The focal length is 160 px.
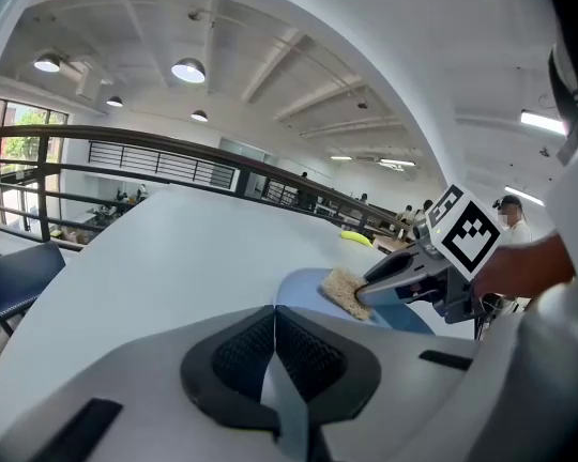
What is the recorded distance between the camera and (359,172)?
6254 mm

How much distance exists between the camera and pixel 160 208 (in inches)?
13.82

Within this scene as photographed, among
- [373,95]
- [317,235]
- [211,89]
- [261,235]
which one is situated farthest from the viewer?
[211,89]

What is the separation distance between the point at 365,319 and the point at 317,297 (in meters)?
0.08

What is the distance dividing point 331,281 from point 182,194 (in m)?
0.61

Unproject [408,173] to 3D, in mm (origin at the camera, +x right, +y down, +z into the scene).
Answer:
(4118, -1915, 4781)

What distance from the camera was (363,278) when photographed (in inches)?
9.02

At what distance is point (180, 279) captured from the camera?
0.18m

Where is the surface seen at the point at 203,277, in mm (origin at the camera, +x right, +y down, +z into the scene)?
(-116, 65, 201)

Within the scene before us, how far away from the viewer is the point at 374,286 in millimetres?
201

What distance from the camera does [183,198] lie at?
0.50 m

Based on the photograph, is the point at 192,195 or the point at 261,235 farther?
the point at 192,195

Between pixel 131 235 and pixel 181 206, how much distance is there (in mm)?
237

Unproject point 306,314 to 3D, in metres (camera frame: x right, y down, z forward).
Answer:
(0.012, 0.053, 0.096)

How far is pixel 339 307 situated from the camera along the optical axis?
22.2cm

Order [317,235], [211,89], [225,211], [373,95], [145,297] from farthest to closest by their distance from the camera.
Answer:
1. [211,89]
2. [373,95]
3. [317,235]
4. [225,211]
5. [145,297]

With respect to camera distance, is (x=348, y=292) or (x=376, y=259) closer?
(x=348, y=292)

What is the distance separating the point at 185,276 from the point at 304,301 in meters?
0.16

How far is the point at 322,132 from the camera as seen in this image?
5.32m

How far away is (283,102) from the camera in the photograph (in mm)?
4597

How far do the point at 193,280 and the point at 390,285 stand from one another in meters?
0.25

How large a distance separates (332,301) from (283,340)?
152mm

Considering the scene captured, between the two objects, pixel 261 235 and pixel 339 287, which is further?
pixel 261 235
